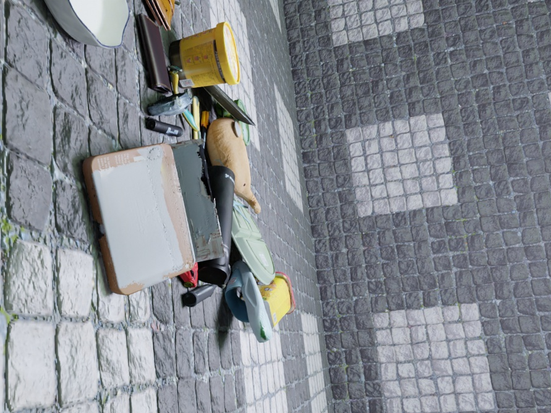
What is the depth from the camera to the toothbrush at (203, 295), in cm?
105.3
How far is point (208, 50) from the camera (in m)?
1.050
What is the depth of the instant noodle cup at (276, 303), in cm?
136.3
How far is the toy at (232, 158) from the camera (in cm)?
125.3
